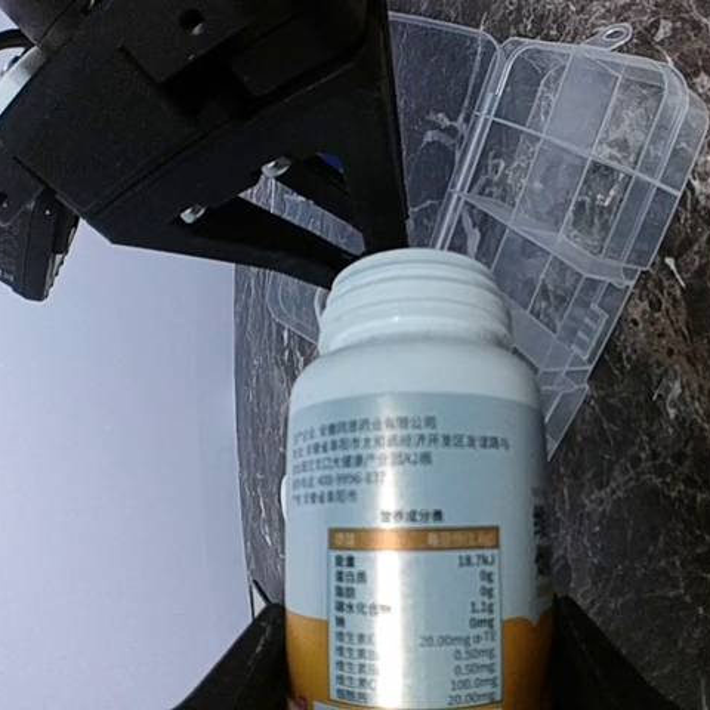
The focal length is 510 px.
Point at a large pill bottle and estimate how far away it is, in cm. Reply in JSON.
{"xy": [419, 598], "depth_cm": 6.5}
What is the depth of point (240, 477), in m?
0.471
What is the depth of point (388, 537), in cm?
6.8
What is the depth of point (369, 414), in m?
0.076
